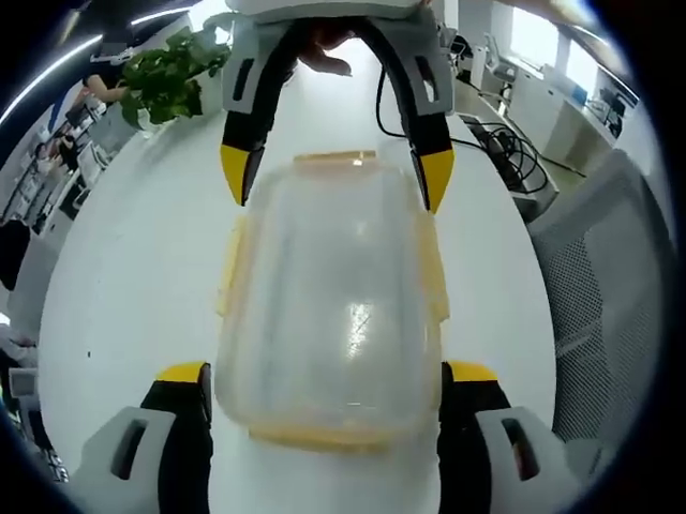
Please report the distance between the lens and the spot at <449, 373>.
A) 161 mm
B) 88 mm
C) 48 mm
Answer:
B)
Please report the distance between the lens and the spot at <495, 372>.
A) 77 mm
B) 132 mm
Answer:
B)
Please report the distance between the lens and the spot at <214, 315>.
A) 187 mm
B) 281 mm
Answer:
A)
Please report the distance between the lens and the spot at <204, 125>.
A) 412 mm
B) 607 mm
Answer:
A)
